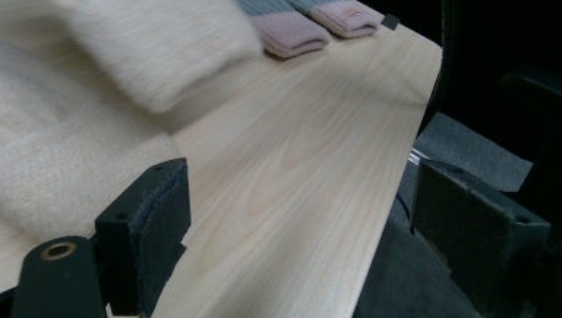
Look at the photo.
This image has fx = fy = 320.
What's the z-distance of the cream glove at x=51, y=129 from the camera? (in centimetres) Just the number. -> 14.8
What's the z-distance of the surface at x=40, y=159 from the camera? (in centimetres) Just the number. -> 13.7
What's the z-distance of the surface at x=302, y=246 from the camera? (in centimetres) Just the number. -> 16.5
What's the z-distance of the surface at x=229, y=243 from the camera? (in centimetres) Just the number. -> 15.4
